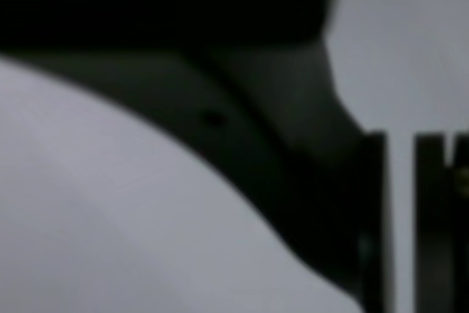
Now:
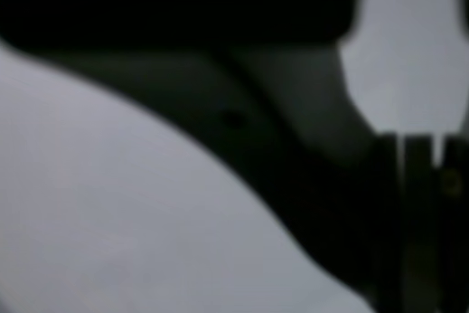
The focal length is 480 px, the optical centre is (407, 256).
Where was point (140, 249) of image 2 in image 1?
out of view
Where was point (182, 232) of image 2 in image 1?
out of view
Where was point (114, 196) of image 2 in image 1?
out of view
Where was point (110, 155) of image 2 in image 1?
out of view
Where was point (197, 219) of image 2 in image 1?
out of view
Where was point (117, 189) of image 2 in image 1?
out of view
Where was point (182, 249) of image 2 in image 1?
out of view
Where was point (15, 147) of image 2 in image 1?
out of view
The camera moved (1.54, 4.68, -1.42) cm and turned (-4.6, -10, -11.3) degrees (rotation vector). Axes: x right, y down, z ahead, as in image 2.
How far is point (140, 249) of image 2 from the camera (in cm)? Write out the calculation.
Same point in image 1: out of view, so can't triangulate
Depth ~ 28.2 cm
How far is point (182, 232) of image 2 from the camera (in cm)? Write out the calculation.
Same point in image 1: out of view, so can't triangulate
Depth ~ 27.5 cm
